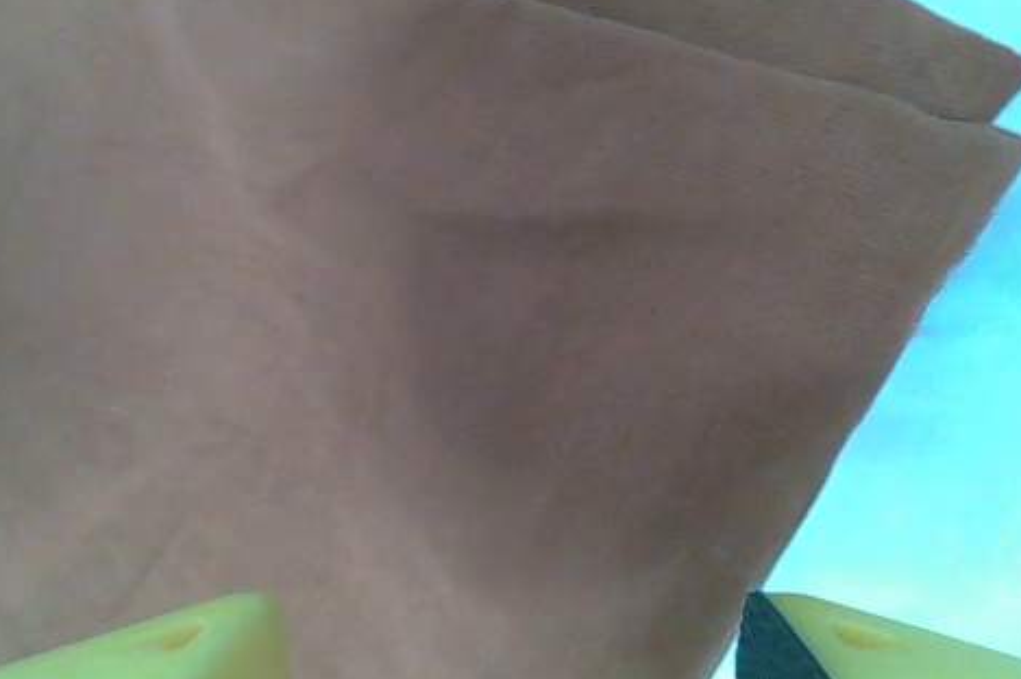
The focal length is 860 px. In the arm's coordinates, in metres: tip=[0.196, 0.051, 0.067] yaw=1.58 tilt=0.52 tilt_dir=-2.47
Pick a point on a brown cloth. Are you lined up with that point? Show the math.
Brown cloth: pixel (368, 205)
Going straight down, the gripper lands at: (623, 501)
Error right in the image: about -0.047 m
Error up in the image: about 0.051 m
Image right, in the arm's axes = (cos(yaw), sin(yaw)) = (cos(1.58), sin(1.58)) = (-0.009, 1.000)
Image up, in the arm's axes = (-sin(yaw), cos(yaw)) = (-1.000, -0.009)
Move = error right * image right + error up * image up = -0.047 * (-0.009, 1.000) + 0.051 * (-1.000, -0.009) = (-0.051, -0.047) m
New position = tip + move = (0.196, 0.051) + (-0.051, -0.047) = (0.145, 0.004) m
Distance to move = sqrt((-0.051)^2 + (-0.047)^2) = 0.069 m
Lined up (within 0.02 m)? 0.069 >= 0.02, so no
